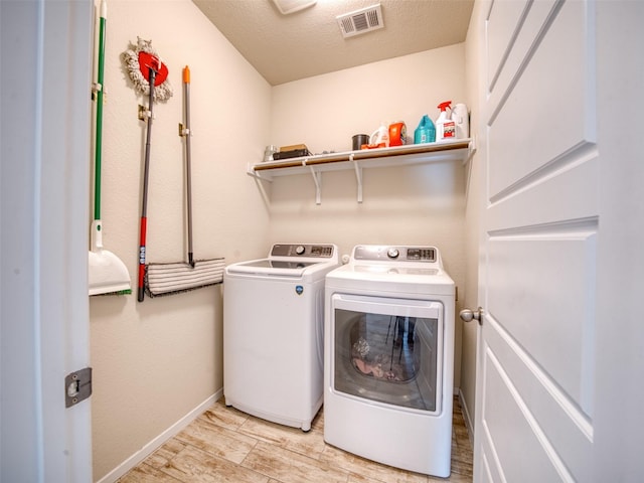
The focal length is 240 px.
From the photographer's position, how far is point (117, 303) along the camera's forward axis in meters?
1.19

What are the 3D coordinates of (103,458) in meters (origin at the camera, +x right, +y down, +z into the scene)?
(-1.03, 1.02, 1.13)

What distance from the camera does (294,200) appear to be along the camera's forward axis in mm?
2344

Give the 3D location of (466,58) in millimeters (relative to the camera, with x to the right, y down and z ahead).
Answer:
(1090, -1379, 1811)

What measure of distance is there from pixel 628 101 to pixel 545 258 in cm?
27

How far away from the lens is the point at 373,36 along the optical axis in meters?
1.82

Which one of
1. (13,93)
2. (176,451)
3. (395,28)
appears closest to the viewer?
(13,93)

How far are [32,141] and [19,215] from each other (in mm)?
114

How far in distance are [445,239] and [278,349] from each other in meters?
1.49

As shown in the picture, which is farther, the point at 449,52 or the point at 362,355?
the point at 449,52

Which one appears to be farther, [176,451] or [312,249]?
[312,249]

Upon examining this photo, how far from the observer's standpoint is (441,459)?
1.20 metres

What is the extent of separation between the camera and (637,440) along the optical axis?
30cm

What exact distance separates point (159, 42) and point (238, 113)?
2.23 feet

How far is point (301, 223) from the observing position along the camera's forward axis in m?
2.32

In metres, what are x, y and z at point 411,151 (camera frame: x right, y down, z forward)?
(0.64, -0.64, 1.72)

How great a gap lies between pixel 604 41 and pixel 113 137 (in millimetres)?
1647

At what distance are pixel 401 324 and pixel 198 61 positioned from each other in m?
2.13

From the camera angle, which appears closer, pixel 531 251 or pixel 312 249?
pixel 531 251

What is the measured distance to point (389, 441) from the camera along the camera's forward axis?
1266 mm

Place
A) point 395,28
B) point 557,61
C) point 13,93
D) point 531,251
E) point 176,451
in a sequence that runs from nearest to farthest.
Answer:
point 13,93 < point 557,61 < point 531,251 < point 176,451 < point 395,28

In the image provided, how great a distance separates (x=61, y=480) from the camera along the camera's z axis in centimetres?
39

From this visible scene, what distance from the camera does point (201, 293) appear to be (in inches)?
65.2
